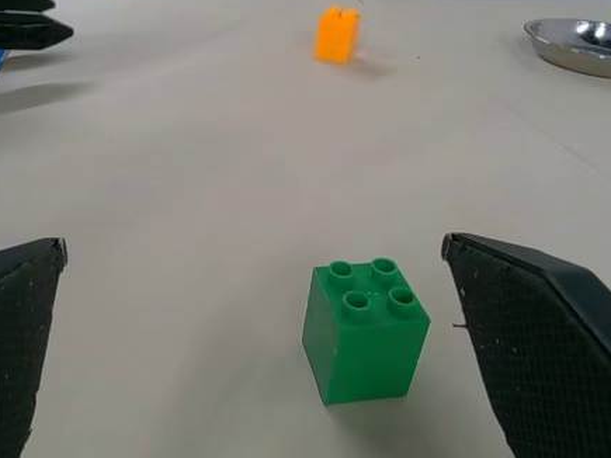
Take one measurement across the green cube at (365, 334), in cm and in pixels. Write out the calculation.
Actual size: about 4.9 cm
Opposite edges: (358, 263), (373, 400)
Size in pixels = sqrt((373 - 358)^2 + (400 - 263)^2) = 138 px
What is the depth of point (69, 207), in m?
0.293
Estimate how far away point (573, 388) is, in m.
0.067
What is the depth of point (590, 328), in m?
0.066
